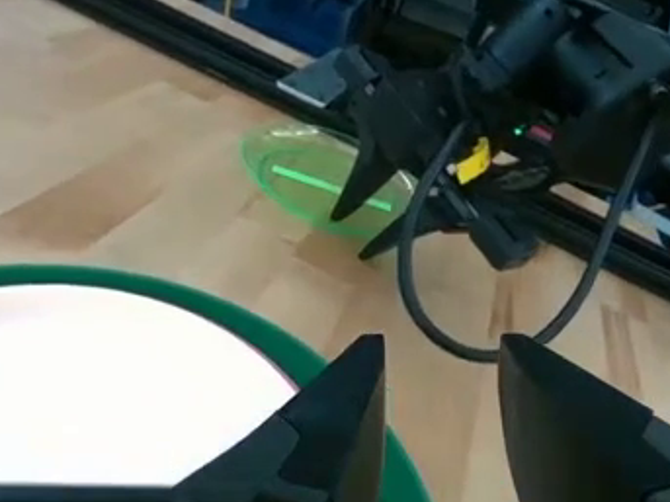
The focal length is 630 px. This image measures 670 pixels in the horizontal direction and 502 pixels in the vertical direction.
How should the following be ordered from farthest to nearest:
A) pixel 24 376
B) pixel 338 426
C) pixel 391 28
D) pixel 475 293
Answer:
1. pixel 391 28
2. pixel 475 293
3. pixel 24 376
4. pixel 338 426

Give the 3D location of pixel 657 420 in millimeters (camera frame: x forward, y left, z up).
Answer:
(71, -38, -20)

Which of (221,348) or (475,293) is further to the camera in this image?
(475,293)

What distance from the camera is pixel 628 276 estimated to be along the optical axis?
0.575m

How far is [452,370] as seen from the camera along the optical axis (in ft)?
1.260

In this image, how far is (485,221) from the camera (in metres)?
0.362

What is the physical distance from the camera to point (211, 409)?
0.856 feet

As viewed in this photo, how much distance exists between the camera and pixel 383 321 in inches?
15.76

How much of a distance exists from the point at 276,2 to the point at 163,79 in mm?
2680

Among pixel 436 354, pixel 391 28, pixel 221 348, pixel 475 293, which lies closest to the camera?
pixel 221 348

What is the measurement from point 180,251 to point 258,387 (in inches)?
5.76

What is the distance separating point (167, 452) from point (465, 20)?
40.4 centimetres

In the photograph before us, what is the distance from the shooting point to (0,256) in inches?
13.18

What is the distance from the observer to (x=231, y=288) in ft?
1.232

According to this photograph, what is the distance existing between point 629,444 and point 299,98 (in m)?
0.552

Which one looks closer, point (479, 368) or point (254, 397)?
point (254, 397)

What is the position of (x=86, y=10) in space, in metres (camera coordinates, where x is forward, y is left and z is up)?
(0.615, 0.234, 0.228)

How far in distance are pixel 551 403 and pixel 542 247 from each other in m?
0.516

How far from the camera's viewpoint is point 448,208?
369mm

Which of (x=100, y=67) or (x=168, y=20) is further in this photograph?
(x=168, y=20)

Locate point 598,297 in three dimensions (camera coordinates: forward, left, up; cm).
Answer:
(52.9, -22.7, -4.0)

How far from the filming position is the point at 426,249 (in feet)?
1.618

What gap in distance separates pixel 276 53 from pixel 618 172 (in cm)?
45.2
